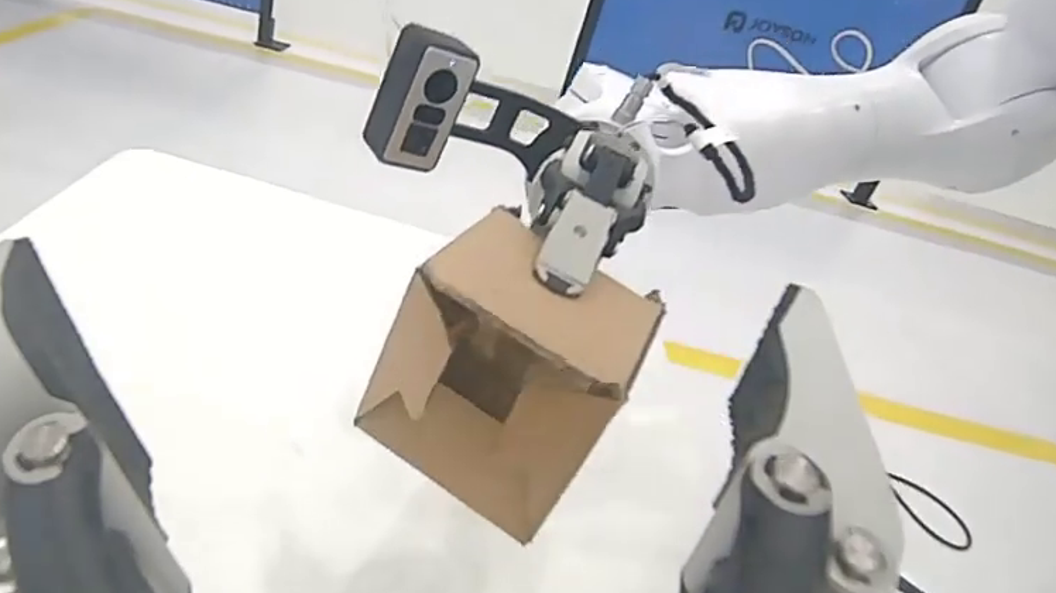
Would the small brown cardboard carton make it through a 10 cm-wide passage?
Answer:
yes
